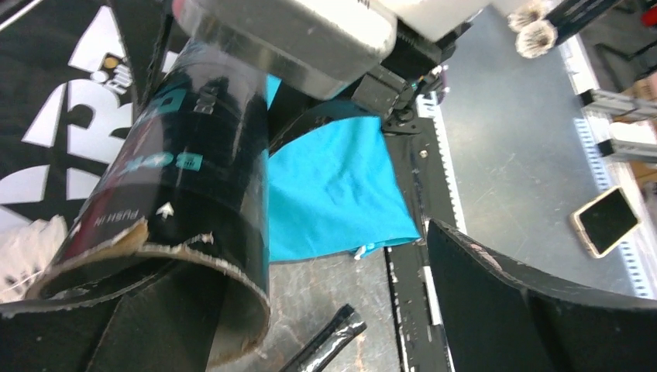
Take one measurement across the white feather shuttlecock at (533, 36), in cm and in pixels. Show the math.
Actual size ≈ 6.4 cm
Edges: (525, 27), (546, 51)
Apparent size = √((546 − 525)² + (51 − 27)²) = 32 px
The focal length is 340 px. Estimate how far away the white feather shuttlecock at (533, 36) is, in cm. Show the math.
Distance from the camera = focal length × actual size ÷ apparent size = 340 × 6.4 ÷ 32 = 68.0 cm
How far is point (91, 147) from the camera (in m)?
0.32
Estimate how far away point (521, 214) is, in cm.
51.4
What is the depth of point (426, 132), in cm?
49.4
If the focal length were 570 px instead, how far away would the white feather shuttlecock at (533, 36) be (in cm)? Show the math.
Distance from the camera = focal length × actual size ÷ apparent size = 570 × 6.4 ÷ 32 = 114.0 cm
